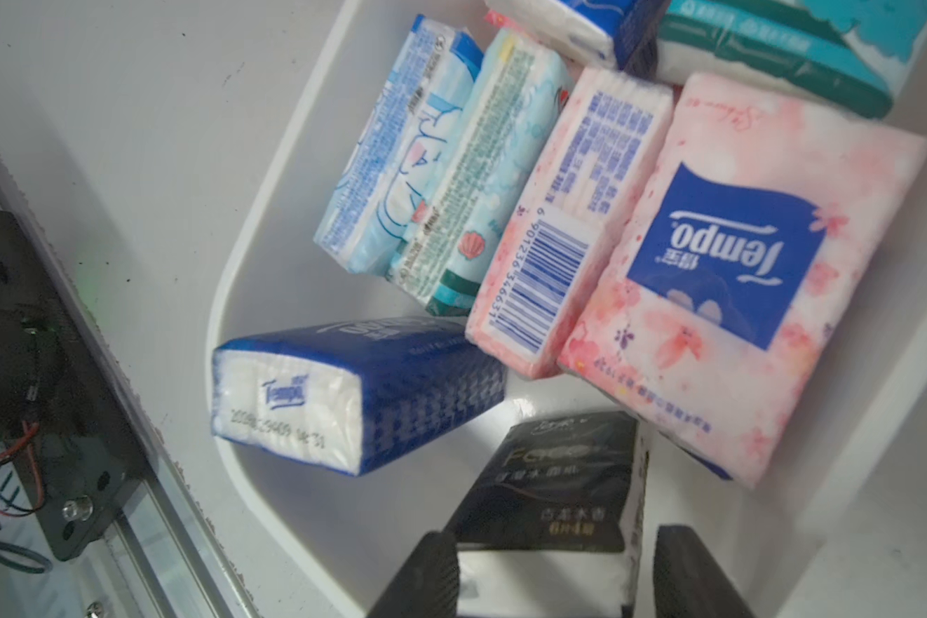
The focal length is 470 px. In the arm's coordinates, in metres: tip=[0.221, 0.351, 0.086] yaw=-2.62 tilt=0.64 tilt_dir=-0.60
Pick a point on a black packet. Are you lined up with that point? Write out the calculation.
Black packet: pixel (553, 471)
Going straight down, the gripper lands at: (534, 544)
Offset right in the image ≈ -0.003 m
Offset up in the image ≈ 0.004 m
Image right, in the arm's axes = (cos(yaw), sin(yaw)) = (cos(-2.62), sin(-2.62)) = (-0.867, -0.498)
Image up, in the arm's axes = (-sin(yaw), cos(yaw)) = (0.498, -0.867)
Move = offset right × image right + offset up × image up = -0.003 × (-0.867, -0.498) + 0.004 × (0.498, -0.867) = (0.005, -0.002) m
Goal = tip + move = (0.221, 0.351) + (0.005, -0.002) = (0.226, 0.349) m
Length of the move = √(0.005² + (-0.002)²) = 0.005 m
Lined up (within 0.02 m)? 0.005 < 0.02, so yes
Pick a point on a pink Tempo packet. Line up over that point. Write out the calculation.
Pink Tempo packet: pixel (736, 275)
Going straight down, the gripper lands at: (534, 544)
Offset right in the image ≈ 0.040 m
Offset up in the image ≈ 0.050 m
Image right, in the arm's axes = (cos(yaw), sin(yaw)) = (cos(-2.62), sin(-2.62)) = (-0.867, -0.498)
Image up, in the arm's axes = (-sin(yaw), cos(yaw)) = (0.498, -0.867)
Move = offset right × image right + offset up × image up = 0.040 × (-0.867, -0.498) + 0.050 × (0.498, -0.867) = (-0.010, -0.063) m
Goal = tip + move = (0.221, 0.351) + (-0.010, -0.063) = (0.211, 0.288) m
Length of the move = √((-0.010)² + (-0.063)²) = 0.064 m
Already lined up (within 0.02 m)? 0.064 ≥ 0.02, so no
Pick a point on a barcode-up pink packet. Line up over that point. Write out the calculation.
Barcode-up pink packet: pixel (569, 231)
Going straight down, the gripper lands at: (534, 544)
Offset right in the image ≈ 0.005 m
Offset up in the image ≈ 0.061 m
Image right, in the arm's axes = (cos(yaw), sin(yaw)) = (cos(-2.62), sin(-2.62)) = (-0.867, -0.498)
Image up, in the arm's axes = (-sin(yaw), cos(yaw)) = (0.498, -0.867)
Move = offset right × image right + offset up × image up = 0.005 × (-0.867, -0.498) + 0.061 × (0.498, -0.867) = (0.026, -0.055) m
Goal = tip + move = (0.221, 0.351) + (0.026, -0.055) = (0.247, 0.296) m
Length of the move = √(0.026² + (-0.055)²) = 0.061 m
Already lined up (within 0.02 m)? 0.061 ≥ 0.02, so no
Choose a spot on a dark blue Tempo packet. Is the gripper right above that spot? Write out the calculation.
Dark blue Tempo packet: pixel (357, 399)
Going straight down, the gripper lands at: (534, 544)
Offset right in the image ≈ -0.038 m
Offset up in the image ≈ 0.024 m
Image right, in the arm's axes = (cos(yaw), sin(yaw)) = (cos(-2.62), sin(-2.62)) = (-0.867, -0.498)
Image up, in the arm's axes = (-sin(yaw), cos(yaw)) = (0.498, -0.867)
Move = offset right × image right + offset up × image up = -0.038 × (-0.867, -0.498) + 0.024 × (0.498, -0.867) = (0.045, -0.002) m
Goal = tip + move = (0.221, 0.351) + (0.045, -0.002) = (0.266, 0.349) m
Length of the move = √(0.045² + (-0.002)²) = 0.045 m
Lined up (within 0.02 m)? 0.045 ≥ 0.02, so no
